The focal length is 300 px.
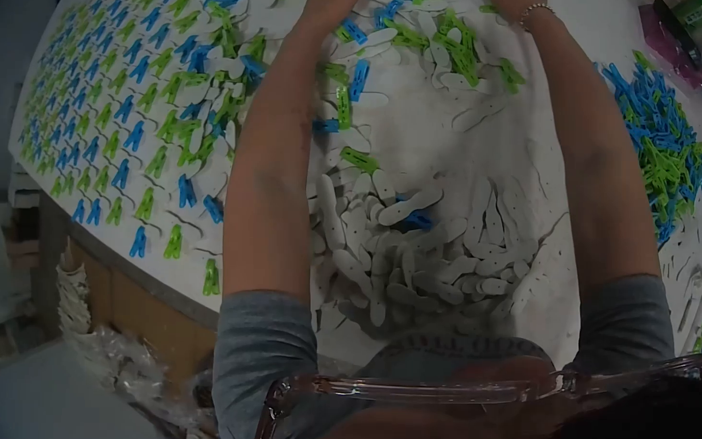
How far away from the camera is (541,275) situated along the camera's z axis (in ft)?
1.12

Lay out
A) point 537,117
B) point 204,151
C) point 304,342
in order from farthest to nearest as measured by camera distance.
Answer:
point 204,151, point 537,117, point 304,342

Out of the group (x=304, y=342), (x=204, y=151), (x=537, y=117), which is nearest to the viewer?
(x=304, y=342)

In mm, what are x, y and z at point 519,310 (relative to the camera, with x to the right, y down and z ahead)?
(231, 129, 349)

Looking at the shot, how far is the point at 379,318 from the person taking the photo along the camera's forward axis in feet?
1.09

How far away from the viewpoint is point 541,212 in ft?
1.12

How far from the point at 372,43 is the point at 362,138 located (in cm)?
12.8

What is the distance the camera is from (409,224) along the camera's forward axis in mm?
353

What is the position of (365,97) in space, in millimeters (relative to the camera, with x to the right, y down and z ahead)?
(17, -159, 363)

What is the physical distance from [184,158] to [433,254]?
14.37 inches

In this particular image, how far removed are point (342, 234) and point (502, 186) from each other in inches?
8.46

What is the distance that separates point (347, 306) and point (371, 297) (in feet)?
0.10

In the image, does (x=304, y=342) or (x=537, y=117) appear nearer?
(x=304, y=342)

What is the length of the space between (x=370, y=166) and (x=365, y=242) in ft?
0.30

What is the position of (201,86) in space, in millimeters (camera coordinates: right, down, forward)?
(-236, -200, 380)

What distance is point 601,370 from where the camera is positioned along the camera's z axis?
126mm

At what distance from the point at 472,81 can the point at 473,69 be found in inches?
0.87

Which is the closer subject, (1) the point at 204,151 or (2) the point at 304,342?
(2) the point at 304,342

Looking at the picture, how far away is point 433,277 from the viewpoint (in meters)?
0.34

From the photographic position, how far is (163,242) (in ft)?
1.34

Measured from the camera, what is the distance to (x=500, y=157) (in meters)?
0.35

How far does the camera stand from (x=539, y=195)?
34.2 cm
